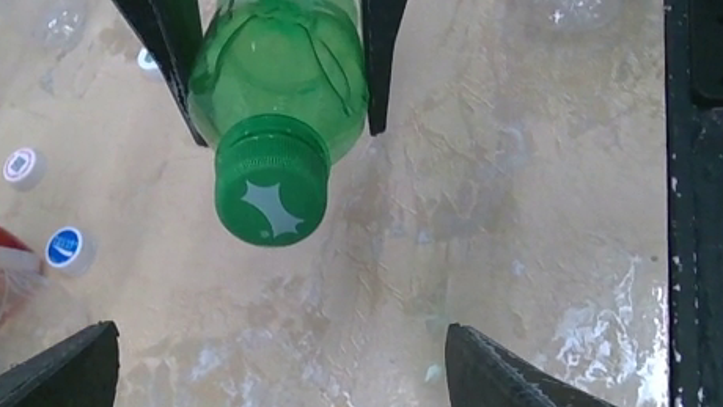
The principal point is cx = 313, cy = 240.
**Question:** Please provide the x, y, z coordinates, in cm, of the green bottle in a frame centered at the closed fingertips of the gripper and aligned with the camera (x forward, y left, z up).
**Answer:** (2.8, 0.1, 6.6)

